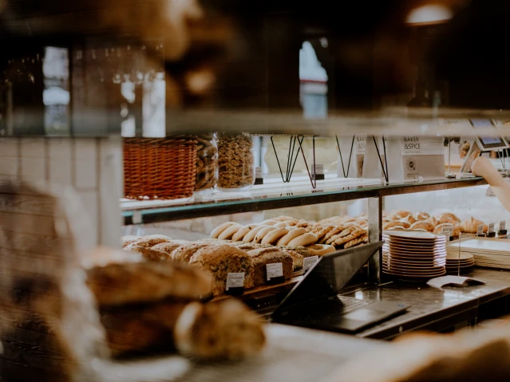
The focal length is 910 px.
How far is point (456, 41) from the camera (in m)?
1.739
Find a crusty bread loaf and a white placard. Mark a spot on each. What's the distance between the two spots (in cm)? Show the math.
Crusty bread loaf: pixel (148, 283), depth ≈ 195.5 cm
White placard: pixel (421, 146), depth ≈ 466.8 cm
Offset across the image ≈ 101.1 cm
Depth offset = 466.8 - 195.5 = 271.3 cm
Distance = √(offset across the image² + depth offset²) = √(101.1² + 271.3²) = 289.5 cm
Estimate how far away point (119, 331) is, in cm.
197.2
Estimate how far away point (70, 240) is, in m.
2.101
